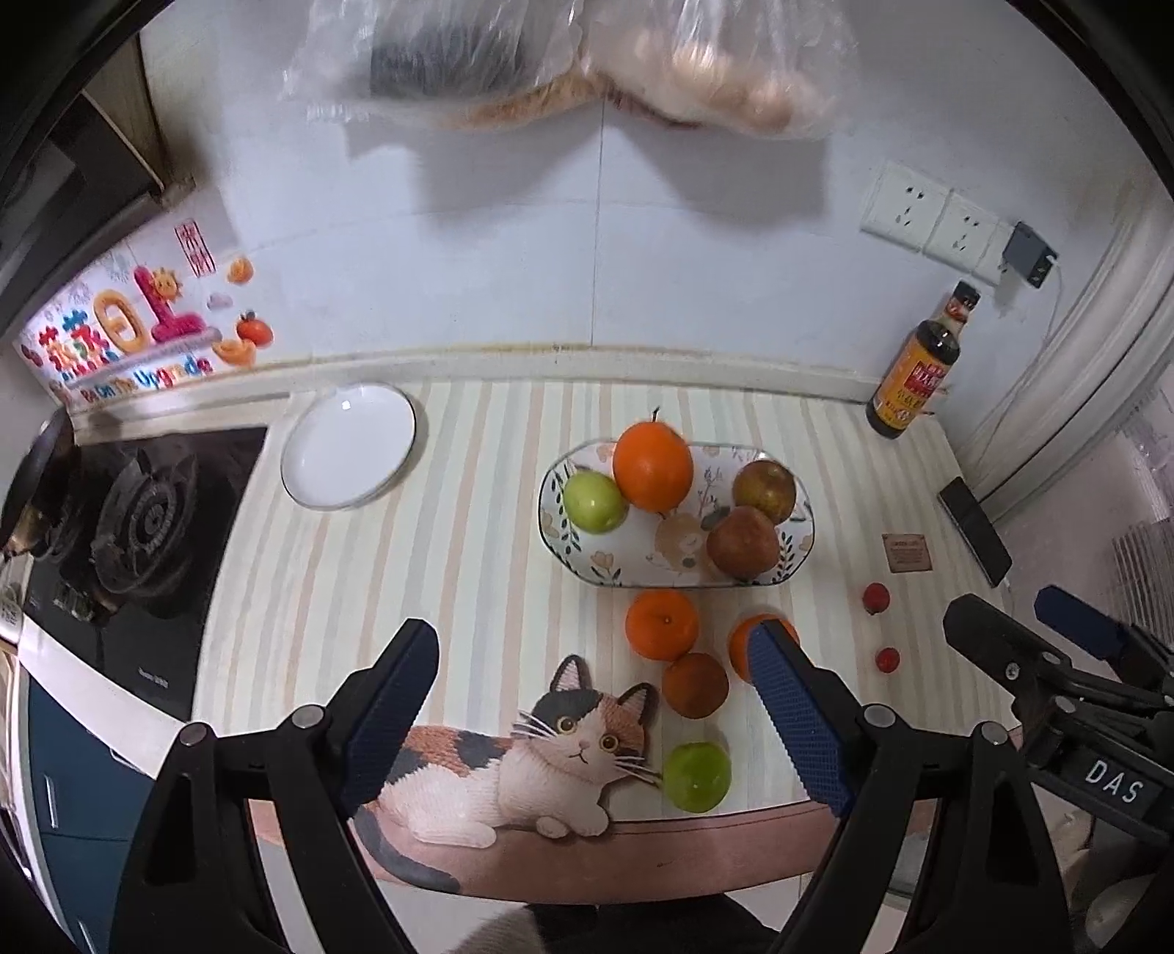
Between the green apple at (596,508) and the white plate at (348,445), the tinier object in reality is the green apple.
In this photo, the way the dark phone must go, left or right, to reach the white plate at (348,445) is left.
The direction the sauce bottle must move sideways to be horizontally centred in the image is left.
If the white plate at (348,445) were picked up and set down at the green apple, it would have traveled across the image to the right.
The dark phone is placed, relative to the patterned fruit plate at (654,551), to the right in this shot.
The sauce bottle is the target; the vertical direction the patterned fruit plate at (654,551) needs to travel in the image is up.
